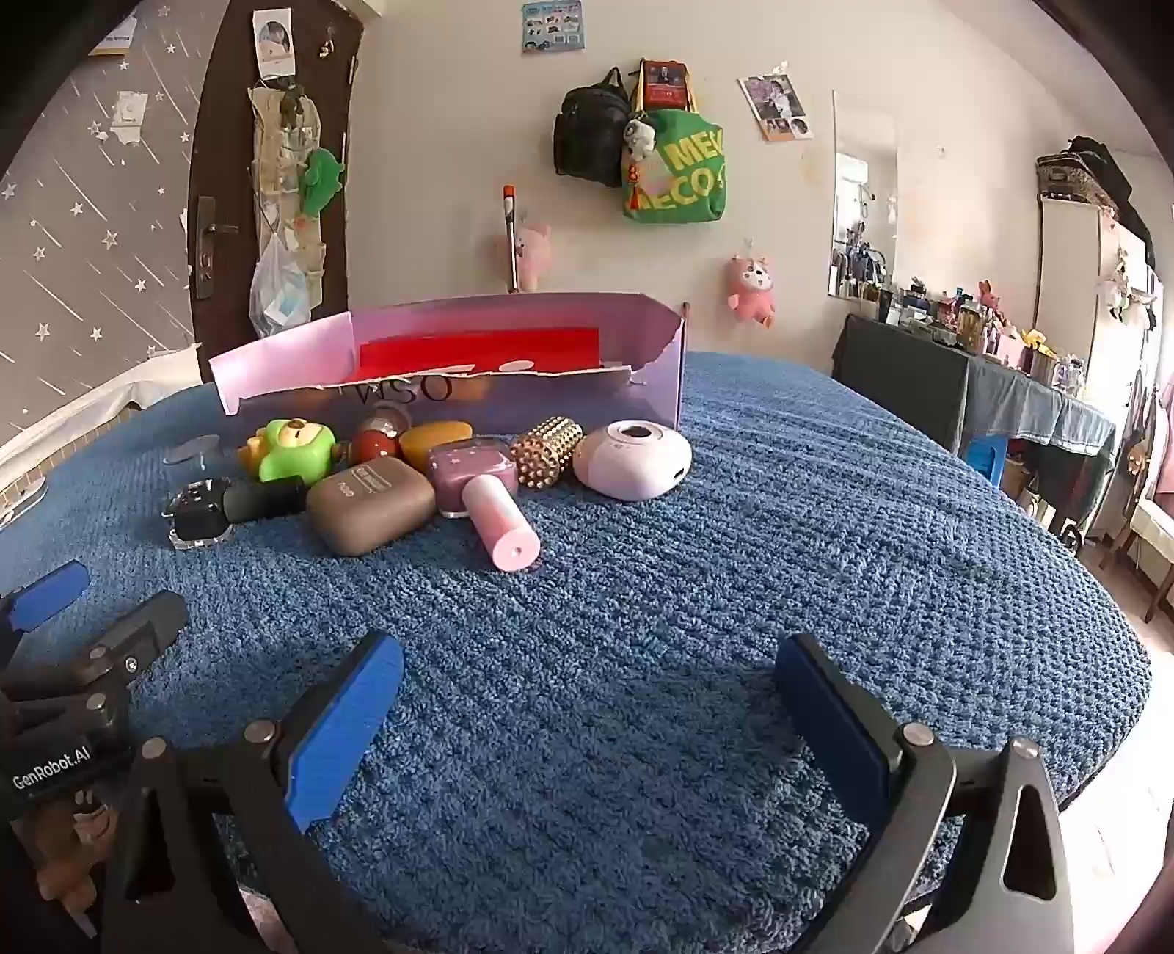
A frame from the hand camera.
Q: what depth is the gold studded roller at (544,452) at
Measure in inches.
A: 7 in
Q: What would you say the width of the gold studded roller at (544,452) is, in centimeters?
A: 2 cm
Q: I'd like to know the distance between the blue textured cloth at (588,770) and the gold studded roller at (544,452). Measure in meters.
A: 0.13 m
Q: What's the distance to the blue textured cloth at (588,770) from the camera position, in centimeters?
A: 8 cm
